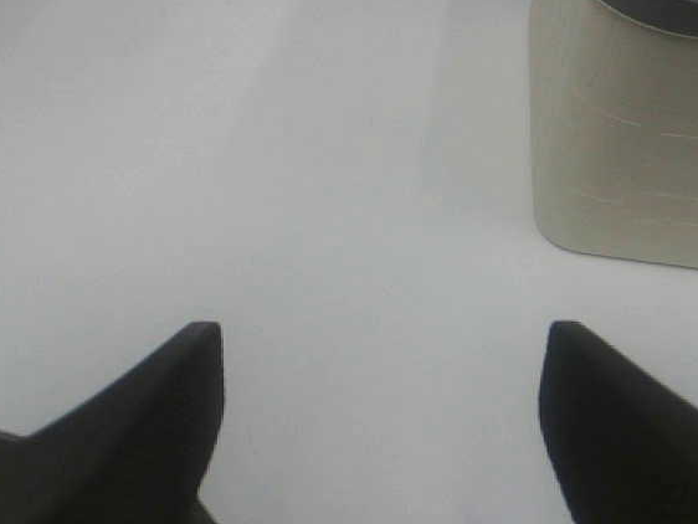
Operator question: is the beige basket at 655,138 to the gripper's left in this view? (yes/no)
No
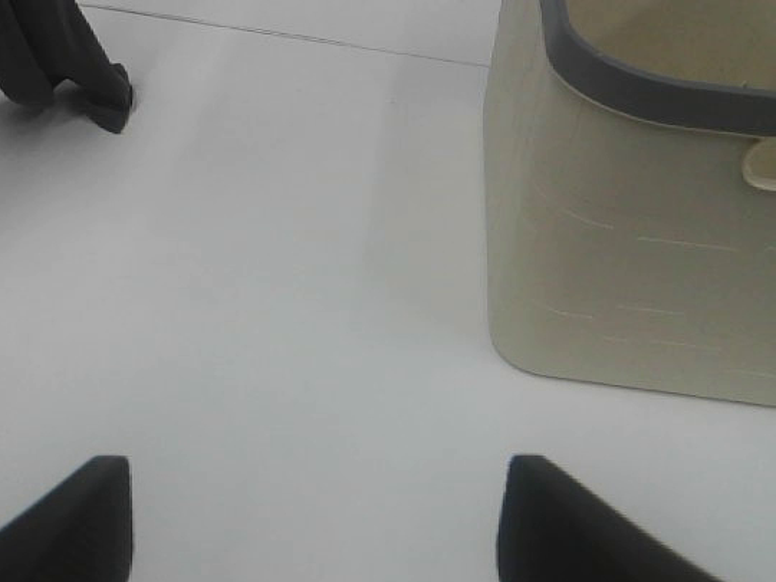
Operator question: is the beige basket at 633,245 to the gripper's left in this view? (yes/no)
No
